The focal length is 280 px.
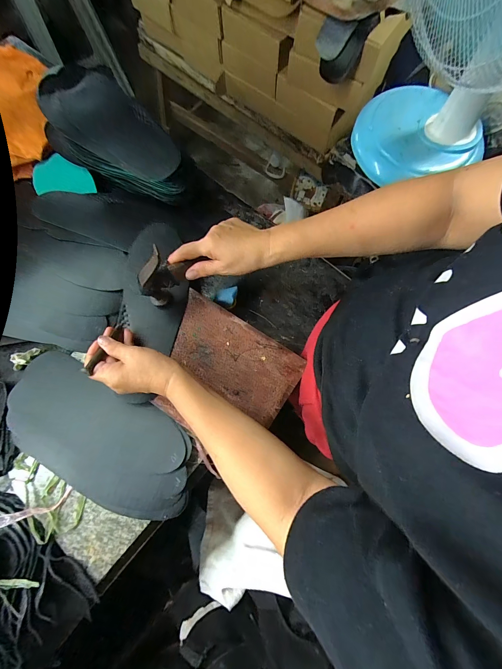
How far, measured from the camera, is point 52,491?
0.408 meters

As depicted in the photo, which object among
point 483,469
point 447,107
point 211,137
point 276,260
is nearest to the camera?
point 483,469

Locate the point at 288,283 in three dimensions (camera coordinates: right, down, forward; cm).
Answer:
(6.6, -9.1, 49.4)

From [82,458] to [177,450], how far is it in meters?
0.130

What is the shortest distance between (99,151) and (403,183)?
1.458 feet

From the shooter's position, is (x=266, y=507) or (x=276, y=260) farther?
(x=276, y=260)

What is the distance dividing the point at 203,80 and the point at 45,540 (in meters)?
1.413

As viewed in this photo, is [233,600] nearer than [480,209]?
No

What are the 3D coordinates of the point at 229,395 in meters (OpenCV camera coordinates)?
(-0.032, 0.091, 0.415)

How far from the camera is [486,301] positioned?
0.627 ft

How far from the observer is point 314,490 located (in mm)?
287

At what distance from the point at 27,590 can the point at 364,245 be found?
61.0 cm

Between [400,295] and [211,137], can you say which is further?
[211,137]

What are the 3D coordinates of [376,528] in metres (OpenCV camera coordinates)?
(0.080, 0.123, 0.176)

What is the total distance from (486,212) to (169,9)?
1251mm

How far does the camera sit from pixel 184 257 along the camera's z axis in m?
0.376

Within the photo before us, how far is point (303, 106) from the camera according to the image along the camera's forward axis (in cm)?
81.0

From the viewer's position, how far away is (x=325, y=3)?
59.8cm

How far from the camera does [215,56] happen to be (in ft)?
2.928

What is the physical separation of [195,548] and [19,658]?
29.4cm

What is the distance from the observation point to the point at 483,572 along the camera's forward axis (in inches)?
4.42

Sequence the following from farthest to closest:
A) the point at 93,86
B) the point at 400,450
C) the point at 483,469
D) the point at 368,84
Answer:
the point at 368,84 > the point at 93,86 > the point at 400,450 > the point at 483,469

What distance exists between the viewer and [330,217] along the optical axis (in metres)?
0.333
